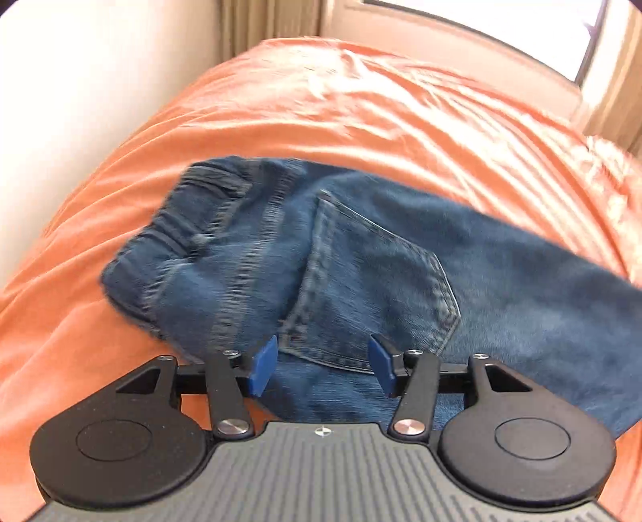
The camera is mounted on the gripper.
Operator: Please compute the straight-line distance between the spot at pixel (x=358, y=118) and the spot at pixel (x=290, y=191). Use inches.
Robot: 8.5 in
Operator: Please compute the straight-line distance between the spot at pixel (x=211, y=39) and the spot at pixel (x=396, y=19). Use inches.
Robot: 35.6 in
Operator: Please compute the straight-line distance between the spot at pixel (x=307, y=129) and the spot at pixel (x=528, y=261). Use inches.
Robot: 11.3 in
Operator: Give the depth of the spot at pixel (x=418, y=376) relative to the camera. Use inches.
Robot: 3.3 in
